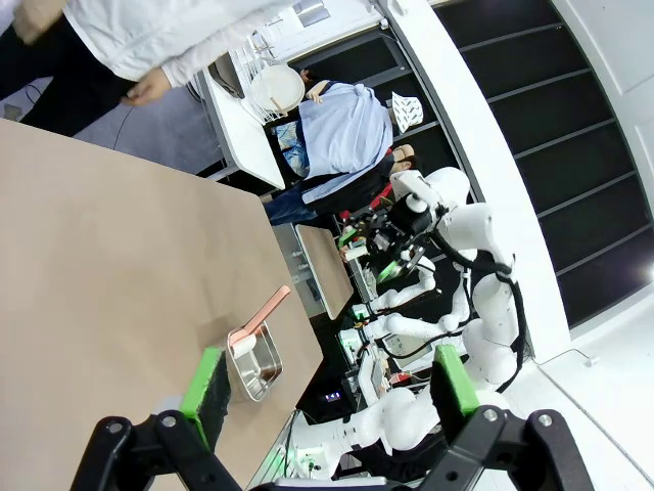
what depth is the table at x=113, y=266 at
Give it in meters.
0.45 metres or so.
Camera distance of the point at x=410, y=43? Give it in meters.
Somewhere near 3.90 metres.
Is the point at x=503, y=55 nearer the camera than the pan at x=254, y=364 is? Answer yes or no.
No.
